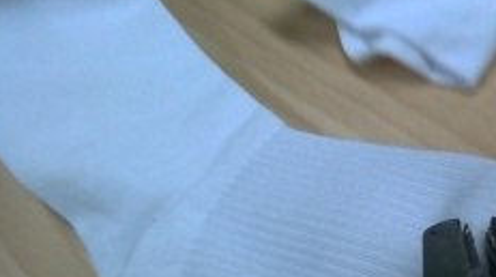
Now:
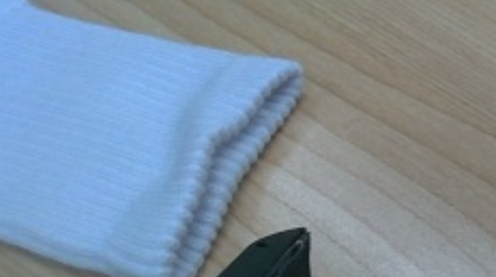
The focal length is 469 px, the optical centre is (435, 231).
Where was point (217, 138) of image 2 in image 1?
out of view
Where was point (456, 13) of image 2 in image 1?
out of view
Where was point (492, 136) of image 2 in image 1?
out of view
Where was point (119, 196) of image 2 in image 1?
out of view
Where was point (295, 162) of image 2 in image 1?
out of view
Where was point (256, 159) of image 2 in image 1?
out of view
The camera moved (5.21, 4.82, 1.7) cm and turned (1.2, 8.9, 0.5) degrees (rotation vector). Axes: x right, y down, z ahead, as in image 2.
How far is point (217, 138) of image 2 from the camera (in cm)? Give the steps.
Match in image 1: out of view, so can't triangulate
Depth by eye: about 11.5 cm
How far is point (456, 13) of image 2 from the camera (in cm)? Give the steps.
Match in image 1: out of view, so can't triangulate
Depth by eye: about 15.0 cm
